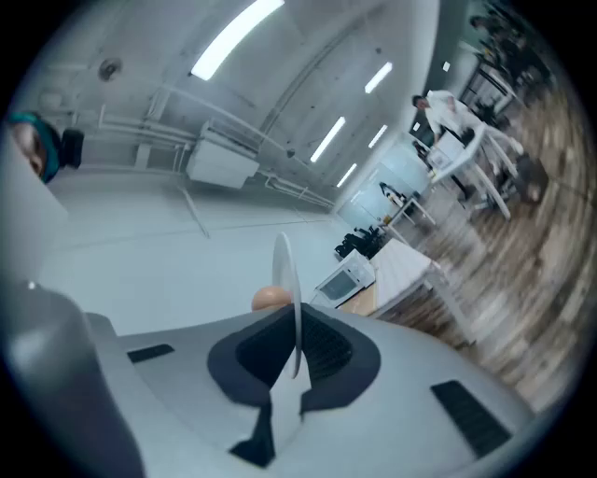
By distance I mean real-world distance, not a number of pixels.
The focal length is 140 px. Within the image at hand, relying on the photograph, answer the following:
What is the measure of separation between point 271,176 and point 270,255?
152.5cm

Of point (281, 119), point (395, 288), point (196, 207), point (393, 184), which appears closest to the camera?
point (395, 288)

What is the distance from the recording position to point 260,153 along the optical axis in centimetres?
277.3

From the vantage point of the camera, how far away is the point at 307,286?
5.515ft

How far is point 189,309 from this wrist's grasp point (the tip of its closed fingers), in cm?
99.9

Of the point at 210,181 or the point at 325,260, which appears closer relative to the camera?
the point at 210,181

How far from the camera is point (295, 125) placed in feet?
9.068

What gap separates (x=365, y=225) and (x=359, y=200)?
1.149 meters

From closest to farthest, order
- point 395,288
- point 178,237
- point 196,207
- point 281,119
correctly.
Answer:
point 395,288 < point 178,237 < point 196,207 < point 281,119

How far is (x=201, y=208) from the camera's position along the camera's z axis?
4.953 ft

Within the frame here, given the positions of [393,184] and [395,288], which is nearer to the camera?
[395,288]

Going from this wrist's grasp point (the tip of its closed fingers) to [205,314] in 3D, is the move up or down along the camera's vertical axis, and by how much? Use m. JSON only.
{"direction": "down", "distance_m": 0.448}

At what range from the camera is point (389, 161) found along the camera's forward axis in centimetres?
518.6

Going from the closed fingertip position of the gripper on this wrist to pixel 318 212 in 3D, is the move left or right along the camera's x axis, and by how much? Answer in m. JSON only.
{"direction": "right", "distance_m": 0.773}

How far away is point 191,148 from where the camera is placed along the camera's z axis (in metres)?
1.321

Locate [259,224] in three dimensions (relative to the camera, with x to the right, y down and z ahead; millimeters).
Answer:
(-582, -198, 2072)

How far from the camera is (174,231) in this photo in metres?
1.034

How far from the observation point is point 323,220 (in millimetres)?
4765

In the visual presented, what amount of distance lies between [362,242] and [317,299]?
169.75 inches

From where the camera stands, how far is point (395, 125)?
4.650 metres

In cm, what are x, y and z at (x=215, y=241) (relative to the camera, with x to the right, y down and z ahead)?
(-82.9, 3.7, 130.0)

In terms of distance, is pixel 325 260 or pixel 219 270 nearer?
pixel 219 270

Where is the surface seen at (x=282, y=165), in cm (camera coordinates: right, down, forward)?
(-44.3, -195.5, 357.4)

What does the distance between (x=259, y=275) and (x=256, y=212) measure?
130.8 centimetres

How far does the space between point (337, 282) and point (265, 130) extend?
252.2 centimetres

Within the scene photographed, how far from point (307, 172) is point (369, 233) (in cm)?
344.3

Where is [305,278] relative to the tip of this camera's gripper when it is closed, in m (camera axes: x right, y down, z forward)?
(0.097, 0.473, 1.658)
